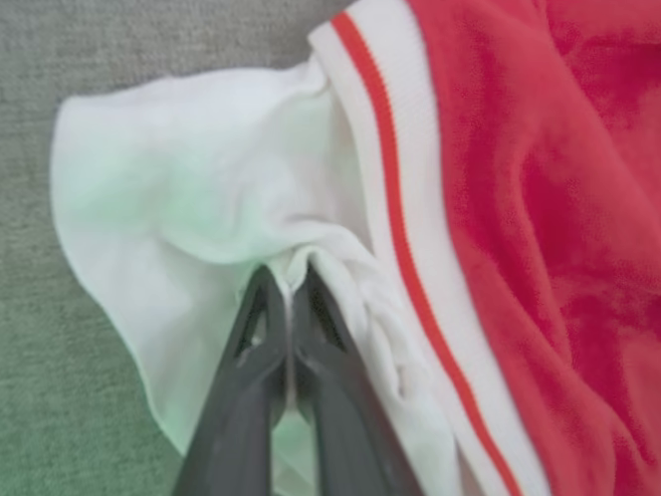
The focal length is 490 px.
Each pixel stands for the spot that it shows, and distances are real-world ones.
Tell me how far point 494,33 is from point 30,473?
5.43 inches

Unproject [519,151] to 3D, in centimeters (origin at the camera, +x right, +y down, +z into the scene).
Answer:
(4.2, -2.2, 11.3)

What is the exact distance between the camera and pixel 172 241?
9.9cm

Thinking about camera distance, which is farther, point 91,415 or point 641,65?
point 641,65

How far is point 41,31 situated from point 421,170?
0.295 ft

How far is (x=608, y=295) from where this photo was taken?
134 mm

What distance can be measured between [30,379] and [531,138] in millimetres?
121

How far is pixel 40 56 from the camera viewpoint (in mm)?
99

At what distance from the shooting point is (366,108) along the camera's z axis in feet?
0.339

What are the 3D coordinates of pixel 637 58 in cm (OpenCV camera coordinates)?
(8.6, -5.3, 13.9)

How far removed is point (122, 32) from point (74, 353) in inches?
2.81

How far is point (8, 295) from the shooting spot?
0.318 feet

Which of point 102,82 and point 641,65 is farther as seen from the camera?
point 641,65

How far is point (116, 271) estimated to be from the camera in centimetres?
9.6

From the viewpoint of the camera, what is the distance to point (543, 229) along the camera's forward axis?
12.5 centimetres

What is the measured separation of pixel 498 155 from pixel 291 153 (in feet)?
0.155

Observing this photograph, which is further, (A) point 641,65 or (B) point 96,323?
(A) point 641,65

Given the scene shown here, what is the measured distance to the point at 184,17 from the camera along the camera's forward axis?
0.354 ft

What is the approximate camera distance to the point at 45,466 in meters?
0.102

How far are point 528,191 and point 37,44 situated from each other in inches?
4.61

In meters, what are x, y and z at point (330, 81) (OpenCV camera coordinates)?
(0.000, -0.037, 0.105)
